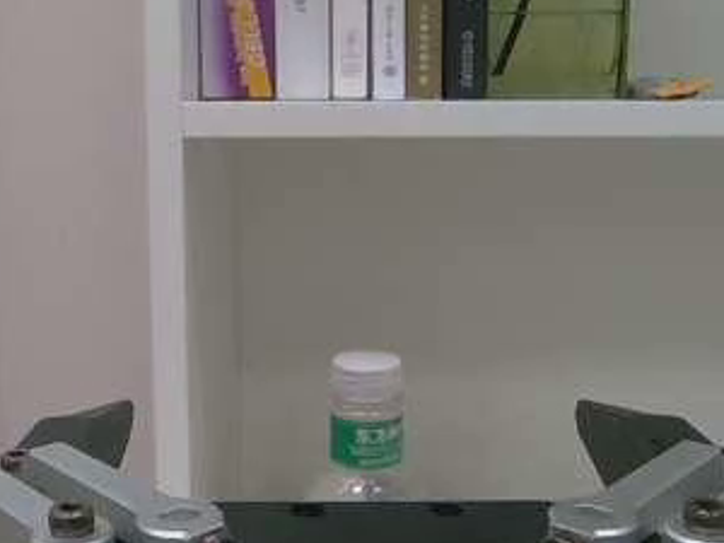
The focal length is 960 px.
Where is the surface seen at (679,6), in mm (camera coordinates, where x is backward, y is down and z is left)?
(-696, -196, -233)

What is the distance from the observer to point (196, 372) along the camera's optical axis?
1.744 feet

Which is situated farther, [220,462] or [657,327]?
[657,327]

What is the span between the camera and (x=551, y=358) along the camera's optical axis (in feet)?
2.446

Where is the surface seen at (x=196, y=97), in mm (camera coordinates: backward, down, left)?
(-517, -97, 92)

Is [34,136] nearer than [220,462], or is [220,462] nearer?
[220,462]

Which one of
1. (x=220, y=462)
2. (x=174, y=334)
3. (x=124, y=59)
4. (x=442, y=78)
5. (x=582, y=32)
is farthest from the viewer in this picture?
(x=124, y=59)

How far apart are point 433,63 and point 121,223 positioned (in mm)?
318

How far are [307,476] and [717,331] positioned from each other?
335 millimetres

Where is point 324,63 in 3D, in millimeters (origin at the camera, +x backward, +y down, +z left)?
(-520, -116, 21)

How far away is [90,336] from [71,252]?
0.069 meters

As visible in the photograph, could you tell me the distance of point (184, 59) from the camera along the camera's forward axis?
0.473 m

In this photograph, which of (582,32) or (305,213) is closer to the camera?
(582,32)

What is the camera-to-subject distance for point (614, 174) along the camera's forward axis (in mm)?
720

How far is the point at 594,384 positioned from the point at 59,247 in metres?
0.429

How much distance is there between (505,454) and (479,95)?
338mm

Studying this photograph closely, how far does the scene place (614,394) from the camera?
74.9 centimetres

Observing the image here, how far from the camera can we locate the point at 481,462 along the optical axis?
0.759 metres

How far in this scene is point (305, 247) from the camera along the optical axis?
0.725 metres

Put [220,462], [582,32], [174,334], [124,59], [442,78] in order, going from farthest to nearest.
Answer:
[124,59], [220,462], [582,32], [442,78], [174,334]

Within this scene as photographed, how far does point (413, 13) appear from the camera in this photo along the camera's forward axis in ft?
1.682

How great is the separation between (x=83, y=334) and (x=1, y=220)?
110 millimetres

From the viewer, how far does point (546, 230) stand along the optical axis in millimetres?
727
